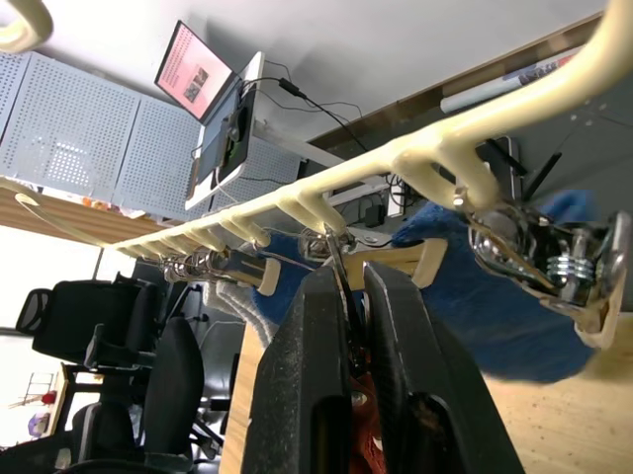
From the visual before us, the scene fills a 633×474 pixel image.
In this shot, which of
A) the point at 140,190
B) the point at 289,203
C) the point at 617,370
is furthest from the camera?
the point at 140,190

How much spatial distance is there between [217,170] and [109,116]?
0.665m

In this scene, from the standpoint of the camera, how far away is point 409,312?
7.4 centimetres

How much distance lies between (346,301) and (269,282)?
53 mm

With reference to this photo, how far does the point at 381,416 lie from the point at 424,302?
0.024 metres

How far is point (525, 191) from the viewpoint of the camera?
0.937 m

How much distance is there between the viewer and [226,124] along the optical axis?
112.2cm

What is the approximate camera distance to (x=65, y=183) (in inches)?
55.88

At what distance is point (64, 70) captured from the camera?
1.393 m

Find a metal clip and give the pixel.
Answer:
(331, 252)

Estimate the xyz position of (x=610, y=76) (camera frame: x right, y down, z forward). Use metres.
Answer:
(0.056, -0.030, 0.072)

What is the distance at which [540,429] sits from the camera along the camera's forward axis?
0.815ft

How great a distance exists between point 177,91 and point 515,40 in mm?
1016

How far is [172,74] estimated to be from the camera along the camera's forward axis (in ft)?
4.029

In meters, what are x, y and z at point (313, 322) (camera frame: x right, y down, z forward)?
(-0.001, 0.016, 0.071)

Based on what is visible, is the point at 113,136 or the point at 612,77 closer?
the point at 612,77

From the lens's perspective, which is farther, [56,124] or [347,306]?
[56,124]

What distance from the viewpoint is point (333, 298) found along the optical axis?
0.078 metres
